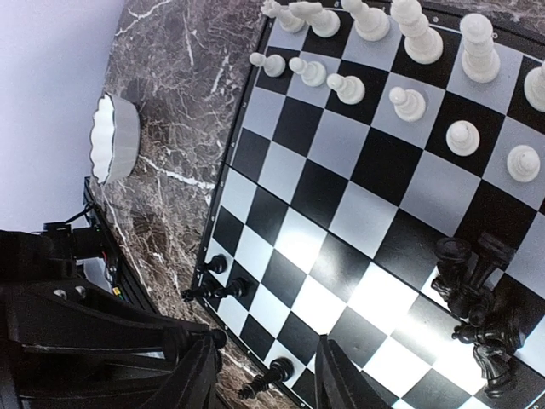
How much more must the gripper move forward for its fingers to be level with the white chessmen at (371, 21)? 9.0 cm
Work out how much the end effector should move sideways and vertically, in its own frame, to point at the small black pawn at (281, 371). Right by 1.2 cm, down by 10.4 cm
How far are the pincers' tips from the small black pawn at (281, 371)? 11.9 cm
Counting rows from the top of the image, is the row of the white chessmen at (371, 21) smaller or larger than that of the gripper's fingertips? Smaller
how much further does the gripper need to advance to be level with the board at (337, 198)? 8.4 cm
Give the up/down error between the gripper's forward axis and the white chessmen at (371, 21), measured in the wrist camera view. Up by 11.9 cm
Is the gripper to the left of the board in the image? Yes
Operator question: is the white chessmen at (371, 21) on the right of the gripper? Yes
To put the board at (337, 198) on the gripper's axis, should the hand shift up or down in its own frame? Up
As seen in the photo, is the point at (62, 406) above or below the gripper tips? Below
